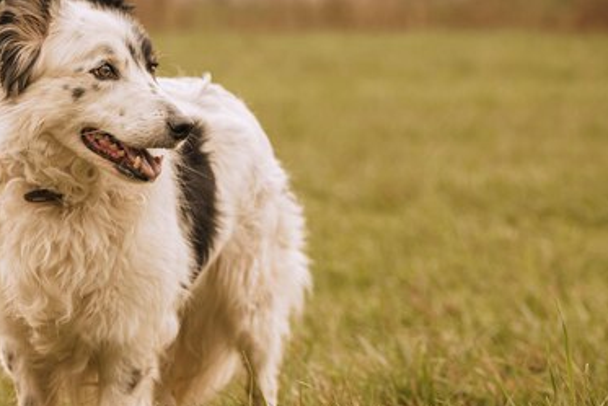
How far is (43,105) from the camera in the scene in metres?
2.78

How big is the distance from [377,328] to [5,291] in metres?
2.32

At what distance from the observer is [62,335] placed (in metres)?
2.91

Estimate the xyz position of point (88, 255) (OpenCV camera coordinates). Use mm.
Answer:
(-706, 171, 2835)

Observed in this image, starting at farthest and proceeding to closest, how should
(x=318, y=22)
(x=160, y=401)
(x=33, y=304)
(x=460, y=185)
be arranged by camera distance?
(x=318, y=22)
(x=460, y=185)
(x=160, y=401)
(x=33, y=304)

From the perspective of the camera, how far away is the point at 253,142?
12.0 ft

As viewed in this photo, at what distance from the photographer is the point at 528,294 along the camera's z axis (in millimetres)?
5115

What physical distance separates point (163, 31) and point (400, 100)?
11089 mm

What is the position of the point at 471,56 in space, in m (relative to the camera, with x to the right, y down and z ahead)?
(3.36, -2.94, 17.82)

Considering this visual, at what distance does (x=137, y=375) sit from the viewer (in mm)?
3002

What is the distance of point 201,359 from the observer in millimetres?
3707

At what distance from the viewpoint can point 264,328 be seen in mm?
3684

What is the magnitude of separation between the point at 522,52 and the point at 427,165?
33.0ft

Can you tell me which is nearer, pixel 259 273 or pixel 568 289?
pixel 259 273

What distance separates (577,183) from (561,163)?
40.4 inches

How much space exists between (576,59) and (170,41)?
873 cm

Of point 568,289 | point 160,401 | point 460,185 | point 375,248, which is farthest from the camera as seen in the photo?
point 460,185

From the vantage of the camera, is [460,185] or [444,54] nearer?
[460,185]

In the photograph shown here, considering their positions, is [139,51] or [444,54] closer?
[139,51]

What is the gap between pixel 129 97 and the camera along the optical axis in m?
2.81

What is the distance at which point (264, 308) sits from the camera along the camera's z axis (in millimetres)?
3687

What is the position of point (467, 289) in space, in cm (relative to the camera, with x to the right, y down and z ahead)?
(98, 52, 531)

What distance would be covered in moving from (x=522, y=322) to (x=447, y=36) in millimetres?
17765
